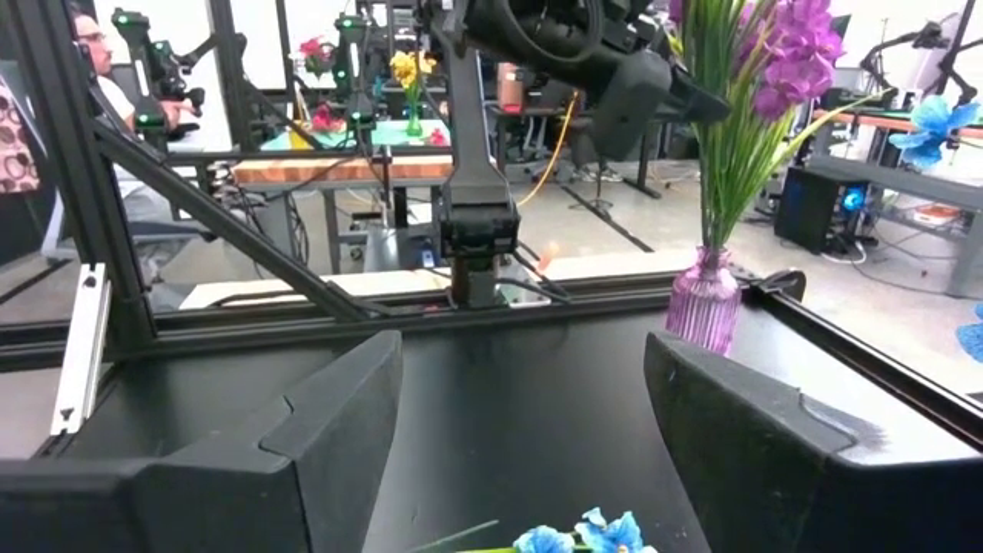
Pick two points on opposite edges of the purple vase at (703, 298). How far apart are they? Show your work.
Physical size ≈ 5.6 cm
Edge pixels: (673, 292), (737, 305)
Size in pixels = sqrt((737 - 673)^2 + (305 - 292)^2) = 65 px
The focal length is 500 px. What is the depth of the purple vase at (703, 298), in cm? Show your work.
Distance = focal length * physical size / size in pixels = 500 * 5.6 / 65 = 43.1 cm
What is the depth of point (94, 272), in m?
0.458
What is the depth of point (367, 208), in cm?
333.3
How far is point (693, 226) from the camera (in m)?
3.643
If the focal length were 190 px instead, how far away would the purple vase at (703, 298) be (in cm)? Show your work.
Distance = focal length * physical size / size in pixels = 190 * 5.6 / 65 = 16.4 cm
